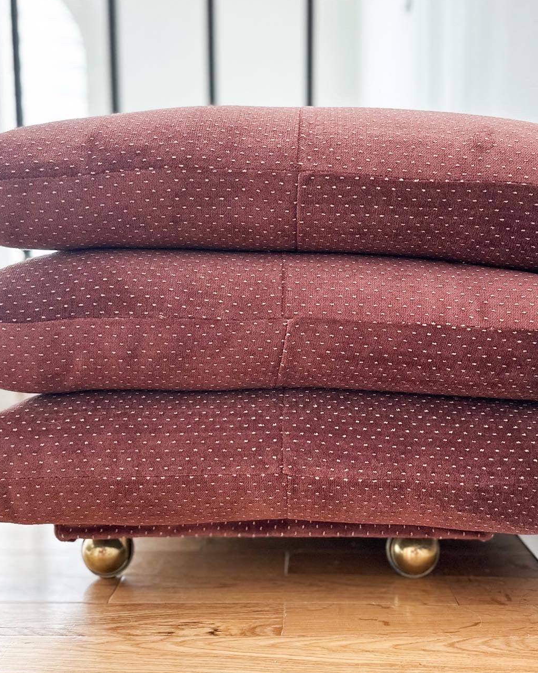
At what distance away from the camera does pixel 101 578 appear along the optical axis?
0.77m

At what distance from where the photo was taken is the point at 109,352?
2.14ft

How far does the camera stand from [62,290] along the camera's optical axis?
2.18ft

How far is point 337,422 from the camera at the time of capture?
26.0 inches

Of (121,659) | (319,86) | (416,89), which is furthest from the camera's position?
(319,86)

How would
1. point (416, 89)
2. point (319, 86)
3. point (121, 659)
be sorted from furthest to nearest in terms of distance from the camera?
point (319, 86) → point (416, 89) → point (121, 659)

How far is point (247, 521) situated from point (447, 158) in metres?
0.40

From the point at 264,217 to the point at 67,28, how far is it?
3.38 meters

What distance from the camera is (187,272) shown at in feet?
2.16

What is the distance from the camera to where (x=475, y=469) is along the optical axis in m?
0.64

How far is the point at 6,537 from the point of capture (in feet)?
2.99

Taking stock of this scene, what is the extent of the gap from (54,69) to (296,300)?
341 cm

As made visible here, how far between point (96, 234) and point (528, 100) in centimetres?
58

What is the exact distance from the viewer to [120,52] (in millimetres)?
3548

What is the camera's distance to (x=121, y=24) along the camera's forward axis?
355 cm

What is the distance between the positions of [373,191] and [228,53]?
3185mm

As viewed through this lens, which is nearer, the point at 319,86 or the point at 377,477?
the point at 377,477

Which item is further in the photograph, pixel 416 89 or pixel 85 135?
pixel 416 89

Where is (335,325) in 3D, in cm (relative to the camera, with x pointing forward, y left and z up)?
(64, -6, 1)

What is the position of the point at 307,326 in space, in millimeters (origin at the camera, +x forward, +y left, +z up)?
(639, -35, 9)

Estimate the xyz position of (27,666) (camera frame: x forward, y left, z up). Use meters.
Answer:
(0.59, 0.20, -0.28)

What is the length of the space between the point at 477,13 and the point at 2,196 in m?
0.86
